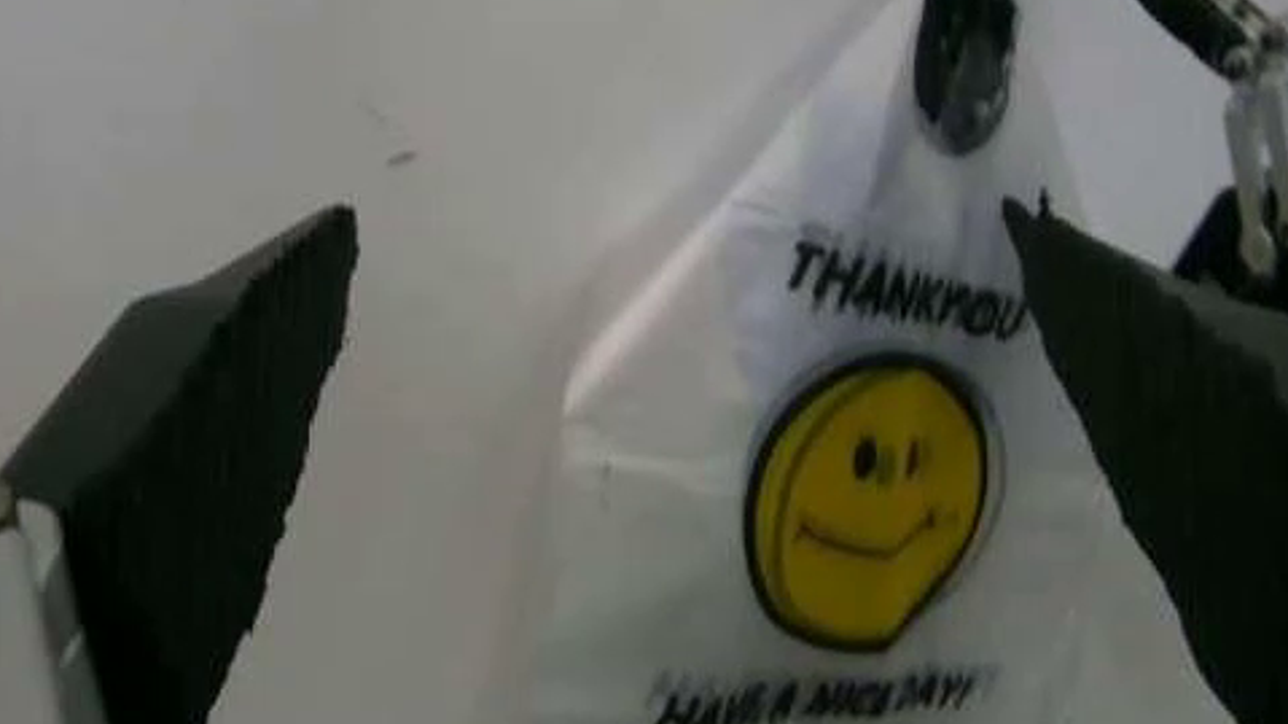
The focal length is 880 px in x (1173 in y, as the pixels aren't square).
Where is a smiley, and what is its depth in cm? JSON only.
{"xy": [872, 477], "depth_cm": 41.1}
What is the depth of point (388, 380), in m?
0.396
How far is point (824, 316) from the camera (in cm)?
39.1
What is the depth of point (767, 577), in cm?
39.5
